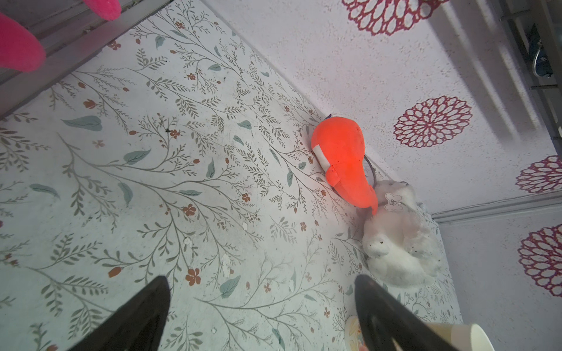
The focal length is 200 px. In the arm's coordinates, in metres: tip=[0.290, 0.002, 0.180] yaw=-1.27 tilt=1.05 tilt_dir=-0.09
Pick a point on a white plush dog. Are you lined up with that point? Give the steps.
White plush dog: pixel (401, 244)
Spot straight below the gripper: (183, 281)
Offset right in the image ≈ 0.378 m
Offset up in the image ≈ 0.057 m
Image right, in the arm's axes = (cos(yaw), sin(yaw)) = (cos(-1.27), sin(-1.27)) = (0.296, -0.955)
Image up, in the arm's axes = (-sin(yaw), cos(yaw)) = (0.955, 0.296)
Move = offset right × image right + offset up × image up = 0.378 × (0.296, -0.955) + 0.057 × (0.955, 0.296) = (0.166, -0.344) m
Goal = tip + move = (0.290, 0.002) + (0.166, -0.344) = (0.456, -0.342) m
Length of the move = √(0.166² + (-0.344)²) = 0.382 m
Lined up (within 0.02 m)? 0.382 ≥ 0.02, so no
